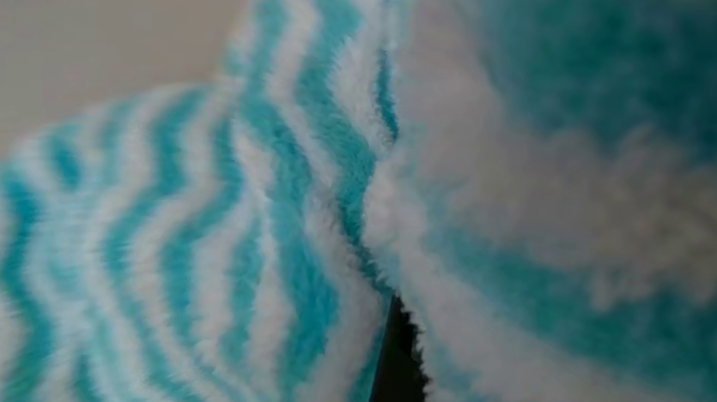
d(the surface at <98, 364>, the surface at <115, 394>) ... 0.4 in
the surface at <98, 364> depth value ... 6.1 in
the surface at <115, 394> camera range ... 6.1 in
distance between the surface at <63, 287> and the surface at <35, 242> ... 0.6 in
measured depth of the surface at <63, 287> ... 6.3 in
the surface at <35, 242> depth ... 6.4 in
